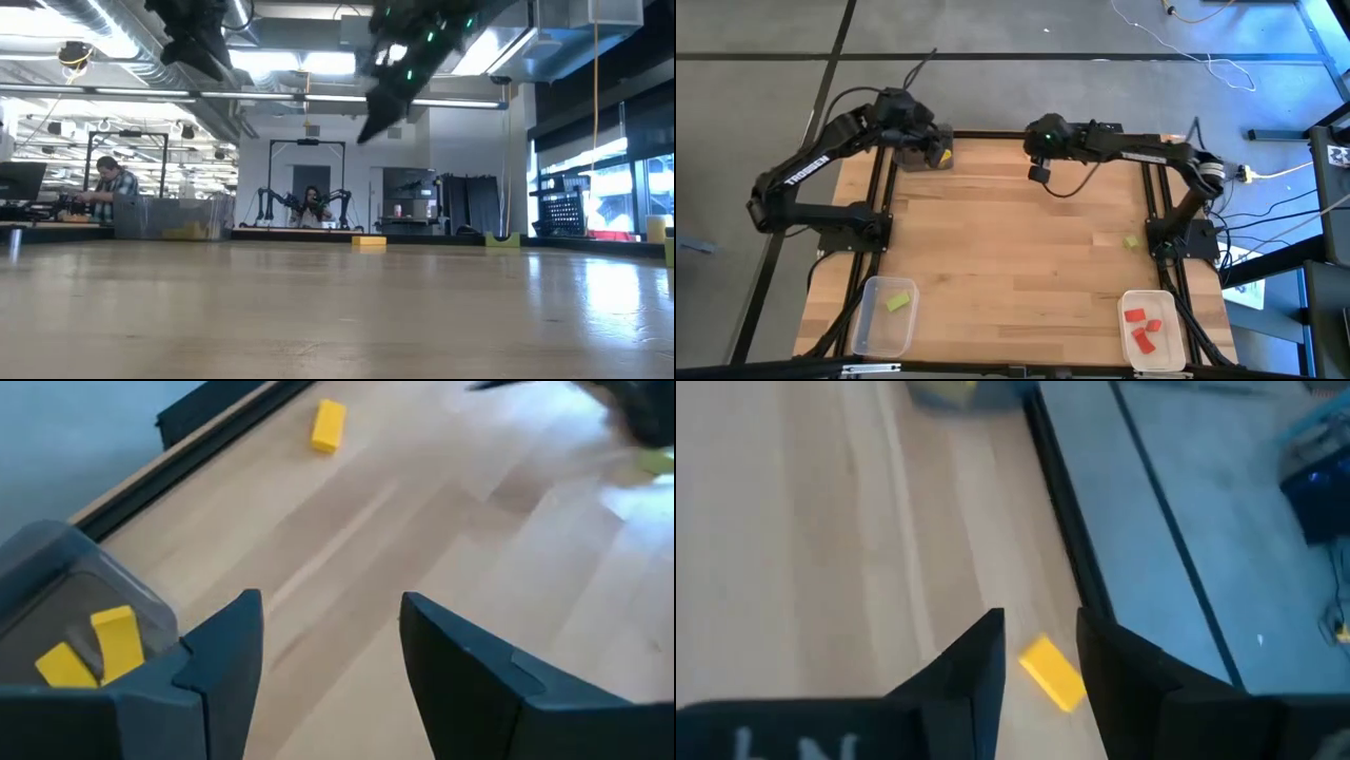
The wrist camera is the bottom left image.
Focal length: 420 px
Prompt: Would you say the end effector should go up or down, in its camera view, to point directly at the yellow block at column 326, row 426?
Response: up

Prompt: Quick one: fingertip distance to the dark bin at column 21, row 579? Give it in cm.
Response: 32.1cm

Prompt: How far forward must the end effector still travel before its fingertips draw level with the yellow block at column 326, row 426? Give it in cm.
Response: 37.9cm

